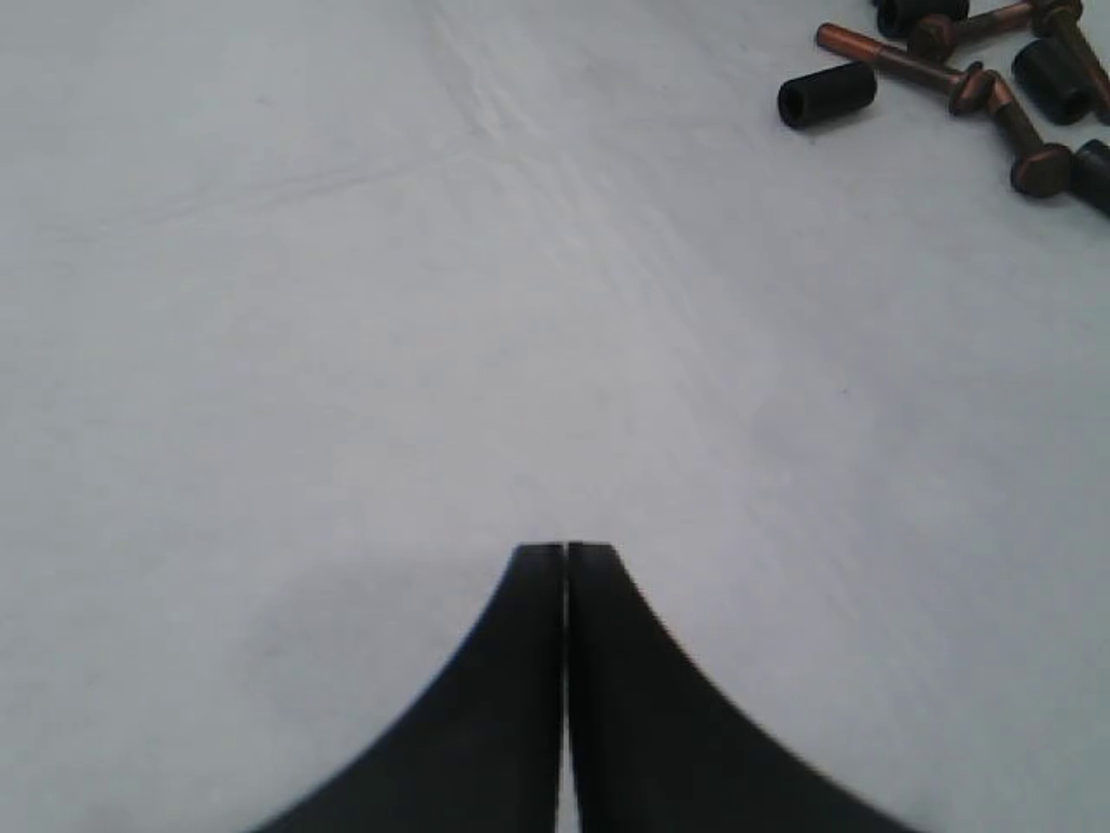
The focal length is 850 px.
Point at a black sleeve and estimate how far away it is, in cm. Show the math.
Location: (826, 94)
Edge pixels: (779, 110), (876, 82)
Span in the image = √((876 - 779)² + (110 - 82)²) = 101 px
True span ≈ 3.9 cm
Depth = focal length · true span / span in the image = 850 · 3.9 / 101 = 32.8 cm
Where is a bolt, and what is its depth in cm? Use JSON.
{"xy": [904, 68], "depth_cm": 35.6}
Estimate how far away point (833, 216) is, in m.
0.305
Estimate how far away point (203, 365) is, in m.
0.249
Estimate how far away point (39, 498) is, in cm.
21.9
